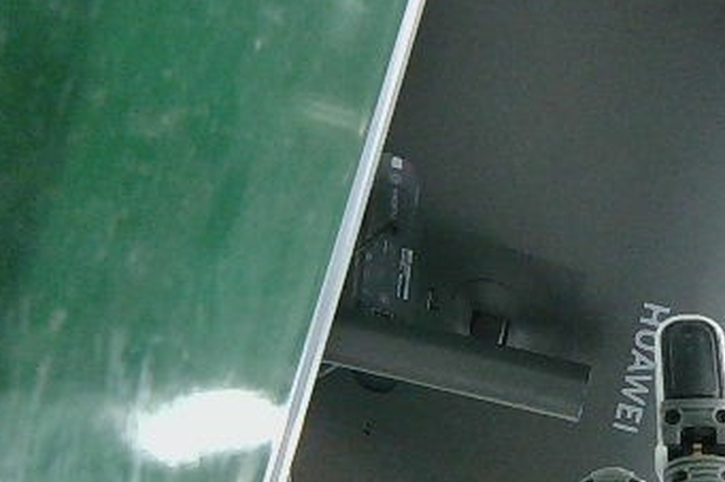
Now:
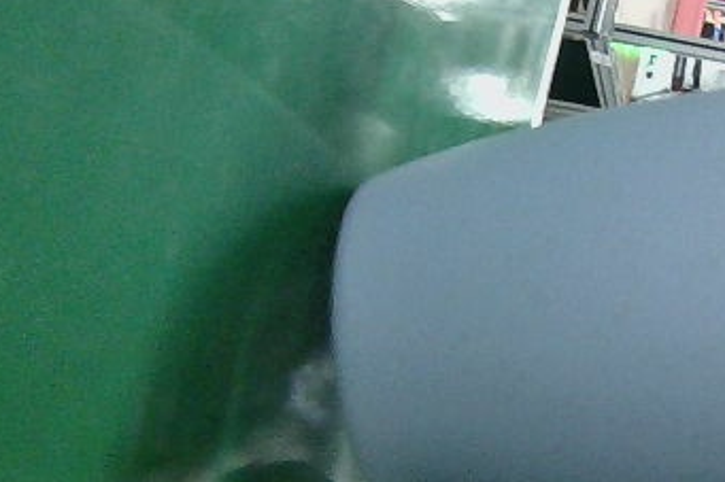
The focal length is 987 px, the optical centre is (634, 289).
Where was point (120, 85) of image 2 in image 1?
out of view
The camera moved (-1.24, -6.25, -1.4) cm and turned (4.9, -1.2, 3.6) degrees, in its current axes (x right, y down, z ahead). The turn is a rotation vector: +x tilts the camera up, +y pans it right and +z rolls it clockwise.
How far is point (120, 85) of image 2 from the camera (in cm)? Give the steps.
In image 1: out of view, so can't triangulate
Depth by eye ≈ 10.9 cm
